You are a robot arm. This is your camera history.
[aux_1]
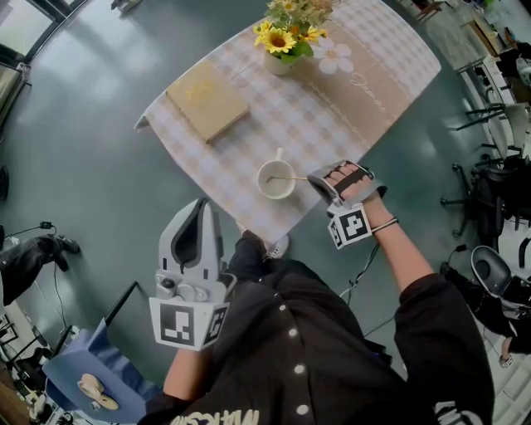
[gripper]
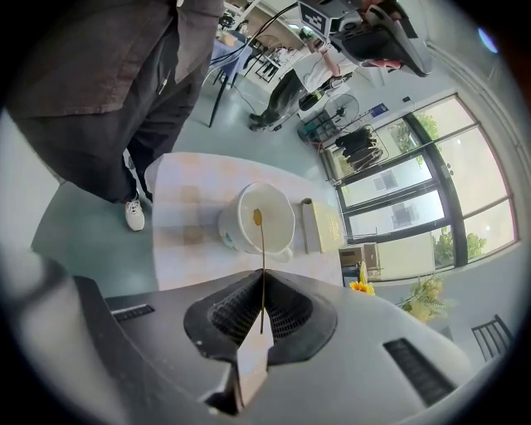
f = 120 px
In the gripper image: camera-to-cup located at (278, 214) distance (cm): 19.3
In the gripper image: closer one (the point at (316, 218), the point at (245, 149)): point at (316, 218)
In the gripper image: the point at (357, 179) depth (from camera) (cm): 260.8
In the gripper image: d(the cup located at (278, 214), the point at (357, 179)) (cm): 336.7
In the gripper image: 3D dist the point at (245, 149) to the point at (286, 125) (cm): 146.6
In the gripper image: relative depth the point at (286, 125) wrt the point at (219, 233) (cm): 197.1
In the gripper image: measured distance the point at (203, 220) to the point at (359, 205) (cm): 330.7
